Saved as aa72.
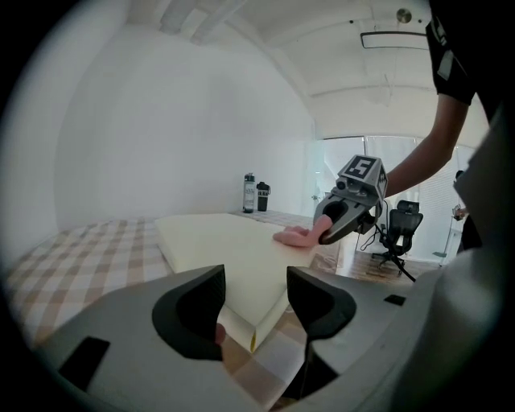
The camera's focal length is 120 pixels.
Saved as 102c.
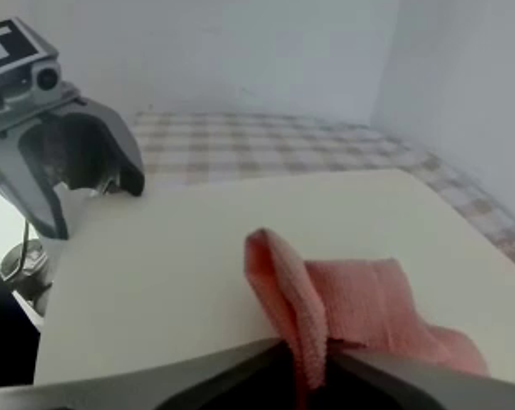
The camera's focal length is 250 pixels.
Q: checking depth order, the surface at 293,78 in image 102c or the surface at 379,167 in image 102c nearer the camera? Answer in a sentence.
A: The surface at 379,167 in image 102c is the nearer one.
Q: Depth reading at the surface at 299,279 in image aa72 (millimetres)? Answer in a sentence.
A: The surface at 299,279 in image aa72 sits about 73 millimetres away.
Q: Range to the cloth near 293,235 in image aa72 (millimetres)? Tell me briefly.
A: 185 millimetres, roughly.
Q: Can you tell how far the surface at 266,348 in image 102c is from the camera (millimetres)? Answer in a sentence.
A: It's roughly 92 millimetres from the lens.
